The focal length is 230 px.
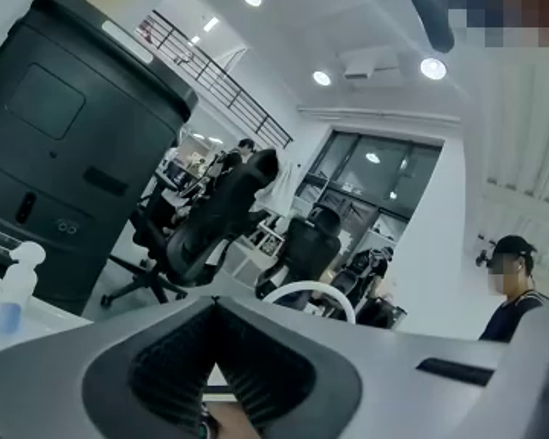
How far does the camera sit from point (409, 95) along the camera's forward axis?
4501mm

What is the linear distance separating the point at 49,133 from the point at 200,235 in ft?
2.604

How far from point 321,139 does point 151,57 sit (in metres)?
6.683

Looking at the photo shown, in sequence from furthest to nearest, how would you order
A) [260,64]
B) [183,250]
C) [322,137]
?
[322,137] → [260,64] → [183,250]

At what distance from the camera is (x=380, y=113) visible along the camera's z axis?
5.122m

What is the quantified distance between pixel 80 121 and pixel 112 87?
0.348ft

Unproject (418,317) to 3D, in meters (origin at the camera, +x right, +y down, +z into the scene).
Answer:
(2.475, 1.692, 3.719)

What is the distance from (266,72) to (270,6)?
1.929m

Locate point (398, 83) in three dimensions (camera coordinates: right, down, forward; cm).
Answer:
(292.4, -289.1, 449.7)

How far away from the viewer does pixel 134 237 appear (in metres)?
1.004

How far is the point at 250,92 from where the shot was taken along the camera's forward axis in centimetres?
563.1

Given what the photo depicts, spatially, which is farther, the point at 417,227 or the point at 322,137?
the point at 322,137

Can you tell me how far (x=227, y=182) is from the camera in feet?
3.196

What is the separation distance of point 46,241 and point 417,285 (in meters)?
4.819

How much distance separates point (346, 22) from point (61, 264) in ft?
18.215

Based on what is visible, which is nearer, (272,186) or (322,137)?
(272,186)

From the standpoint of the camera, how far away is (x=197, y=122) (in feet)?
16.700

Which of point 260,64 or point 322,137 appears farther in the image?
point 322,137

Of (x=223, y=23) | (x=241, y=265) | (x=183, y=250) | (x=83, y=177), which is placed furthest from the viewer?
(x=223, y=23)

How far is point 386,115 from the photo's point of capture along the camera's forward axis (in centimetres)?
511.0

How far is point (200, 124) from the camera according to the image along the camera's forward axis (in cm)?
516.3

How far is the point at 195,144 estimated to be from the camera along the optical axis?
5.192 meters

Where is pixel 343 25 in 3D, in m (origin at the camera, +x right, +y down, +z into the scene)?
(1.629, -3.824, 3.746)
